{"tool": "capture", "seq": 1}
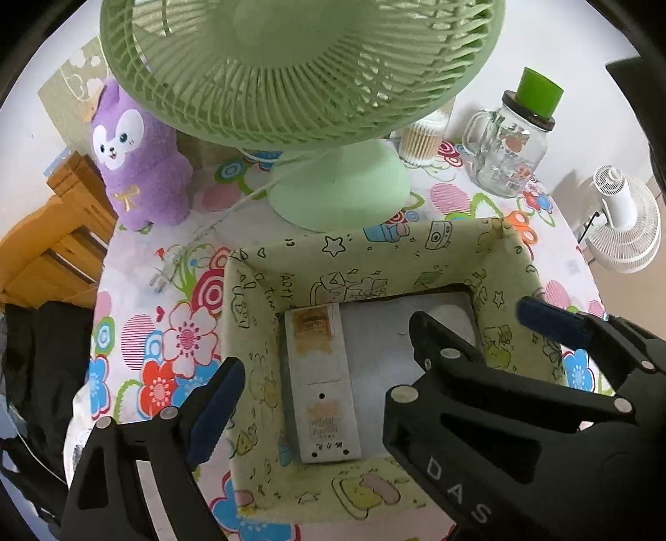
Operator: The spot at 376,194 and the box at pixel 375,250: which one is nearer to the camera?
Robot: box at pixel 375,250
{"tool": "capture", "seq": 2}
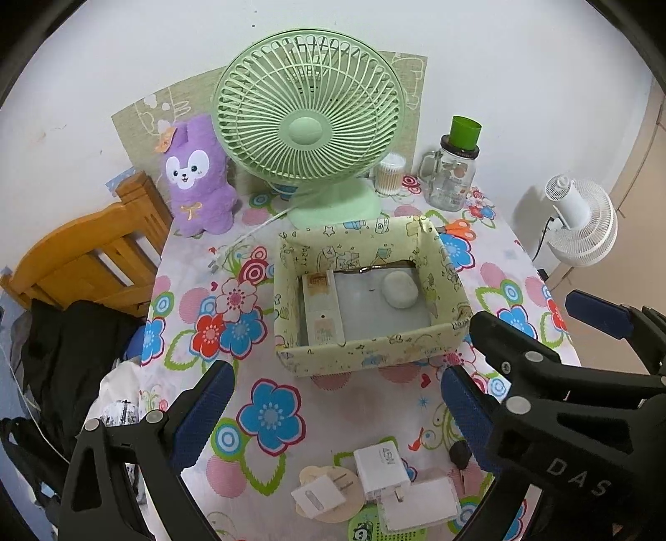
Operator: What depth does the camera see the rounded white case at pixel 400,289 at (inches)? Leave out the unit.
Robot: 13.2
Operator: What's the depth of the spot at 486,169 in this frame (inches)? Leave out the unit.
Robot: 22.1
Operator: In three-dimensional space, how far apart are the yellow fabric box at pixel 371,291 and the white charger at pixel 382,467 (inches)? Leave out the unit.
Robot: 9.0
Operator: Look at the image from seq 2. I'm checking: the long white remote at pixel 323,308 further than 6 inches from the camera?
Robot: Yep
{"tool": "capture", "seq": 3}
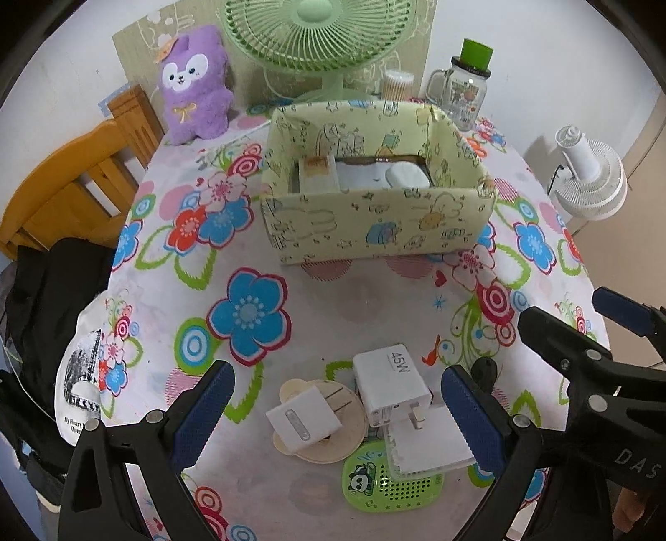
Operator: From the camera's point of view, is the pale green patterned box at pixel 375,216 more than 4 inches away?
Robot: Yep
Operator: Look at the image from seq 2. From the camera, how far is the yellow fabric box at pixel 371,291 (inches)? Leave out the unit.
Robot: 14.0
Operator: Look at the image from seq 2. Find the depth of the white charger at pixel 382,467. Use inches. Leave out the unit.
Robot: 7.8
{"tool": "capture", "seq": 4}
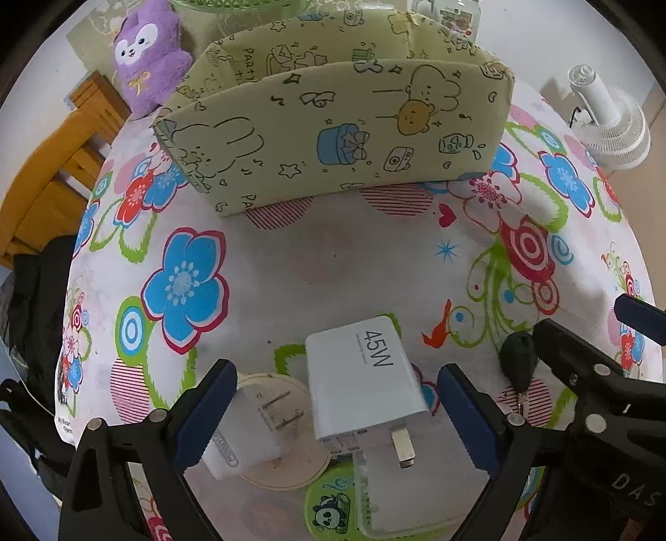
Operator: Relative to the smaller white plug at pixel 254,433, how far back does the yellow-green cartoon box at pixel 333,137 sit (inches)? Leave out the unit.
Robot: 1.0
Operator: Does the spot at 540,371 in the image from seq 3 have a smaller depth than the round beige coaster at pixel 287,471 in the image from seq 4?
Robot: Nope
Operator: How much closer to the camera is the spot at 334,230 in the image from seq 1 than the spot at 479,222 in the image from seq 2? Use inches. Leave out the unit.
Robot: 7.3
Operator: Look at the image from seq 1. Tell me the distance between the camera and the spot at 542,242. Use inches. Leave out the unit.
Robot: 10.3
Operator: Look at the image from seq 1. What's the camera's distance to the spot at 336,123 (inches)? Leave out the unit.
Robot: 5.1
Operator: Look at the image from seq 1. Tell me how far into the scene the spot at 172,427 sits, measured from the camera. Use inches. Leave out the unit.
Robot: 2.4
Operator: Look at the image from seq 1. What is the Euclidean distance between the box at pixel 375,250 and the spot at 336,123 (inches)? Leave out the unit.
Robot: 3.1
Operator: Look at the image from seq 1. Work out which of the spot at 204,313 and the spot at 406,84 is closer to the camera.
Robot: spot at 406,84
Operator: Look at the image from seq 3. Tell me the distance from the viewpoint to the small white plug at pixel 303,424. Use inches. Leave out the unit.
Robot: 6.3
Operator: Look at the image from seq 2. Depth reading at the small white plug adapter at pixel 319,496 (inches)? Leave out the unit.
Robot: 7.2
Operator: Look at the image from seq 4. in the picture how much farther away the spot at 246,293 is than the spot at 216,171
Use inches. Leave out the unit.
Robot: 1.1
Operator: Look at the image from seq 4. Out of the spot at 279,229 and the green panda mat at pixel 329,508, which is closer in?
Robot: green panda mat at pixel 329,508
